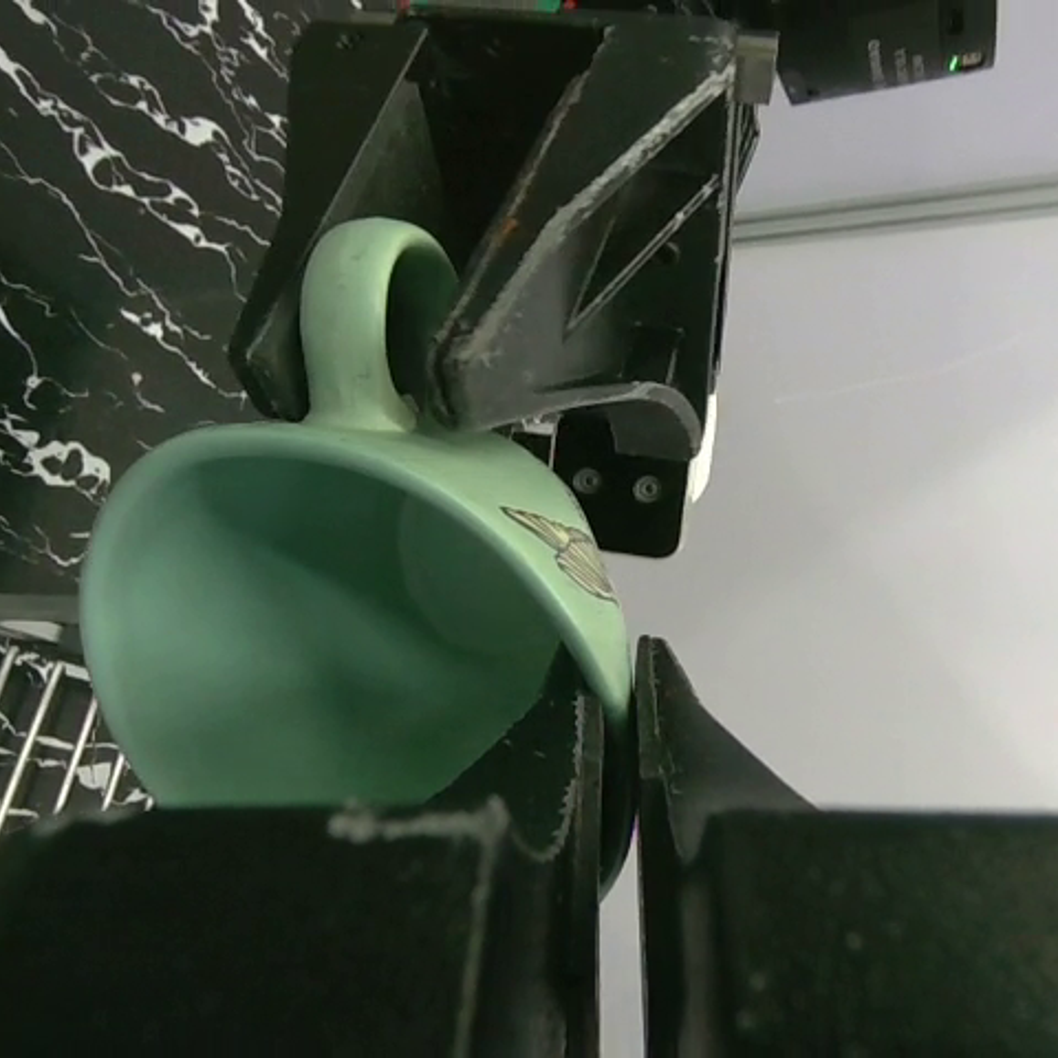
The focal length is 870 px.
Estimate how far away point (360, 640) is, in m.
0.167
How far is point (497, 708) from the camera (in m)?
0.168
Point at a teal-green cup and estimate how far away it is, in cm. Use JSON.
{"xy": [329, 600], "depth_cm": 16.1}
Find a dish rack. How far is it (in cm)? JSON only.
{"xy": [16, 750], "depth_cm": 40.4}
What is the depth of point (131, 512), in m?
0.120
